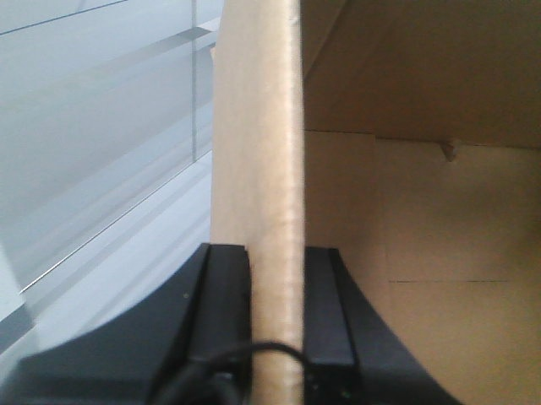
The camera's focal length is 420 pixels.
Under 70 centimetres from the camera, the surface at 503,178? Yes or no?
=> yes
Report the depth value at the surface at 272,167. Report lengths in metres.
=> I'd estimate 0.101 metres.
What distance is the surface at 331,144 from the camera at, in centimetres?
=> 38.0 centimetres.
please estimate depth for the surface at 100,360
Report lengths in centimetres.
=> Approximately 6.1 centimetres.
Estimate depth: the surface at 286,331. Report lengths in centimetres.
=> That's 7.8 centimetres.
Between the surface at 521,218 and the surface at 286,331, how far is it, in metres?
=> 0.382 metres or so.
